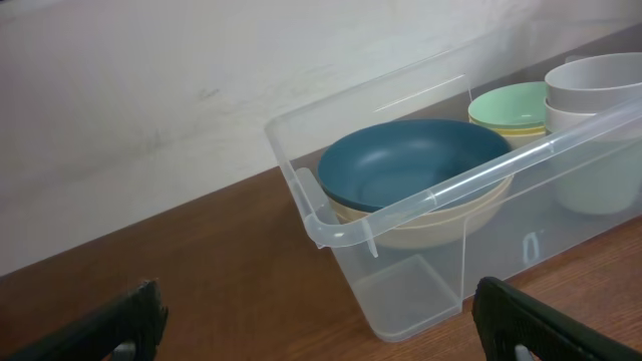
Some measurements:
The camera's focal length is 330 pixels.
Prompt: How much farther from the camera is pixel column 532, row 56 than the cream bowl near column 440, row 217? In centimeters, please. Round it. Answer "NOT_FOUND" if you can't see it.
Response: 25

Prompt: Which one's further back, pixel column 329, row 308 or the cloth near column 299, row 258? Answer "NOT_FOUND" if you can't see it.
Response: NOT_FOUND

